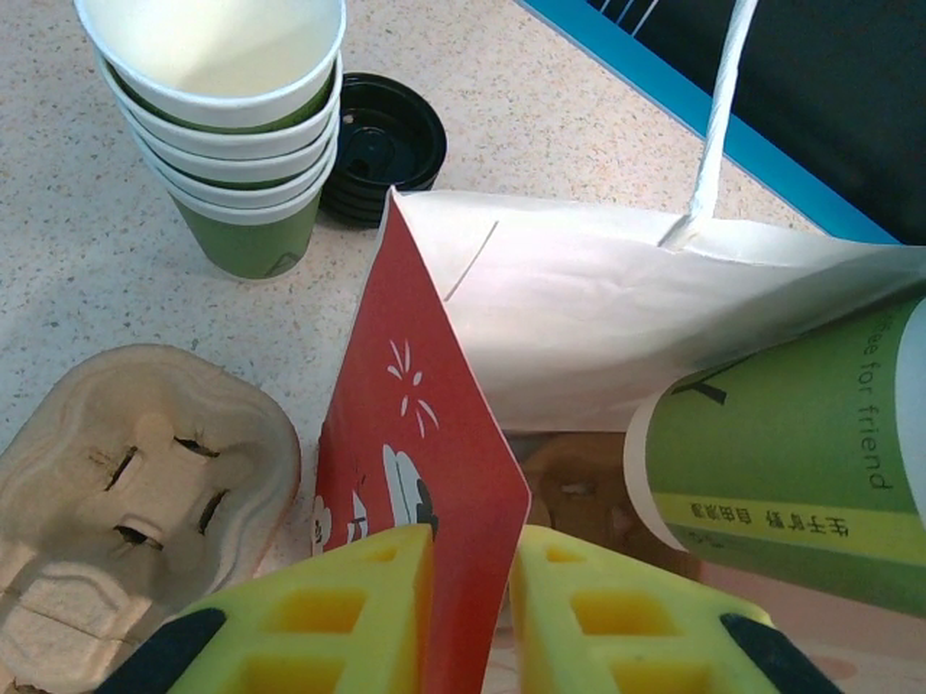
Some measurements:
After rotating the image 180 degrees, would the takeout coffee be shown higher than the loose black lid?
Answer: yes
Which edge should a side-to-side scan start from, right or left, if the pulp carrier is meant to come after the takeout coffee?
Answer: right
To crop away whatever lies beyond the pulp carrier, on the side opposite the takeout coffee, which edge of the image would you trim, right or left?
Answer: left
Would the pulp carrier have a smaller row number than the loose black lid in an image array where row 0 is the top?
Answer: no
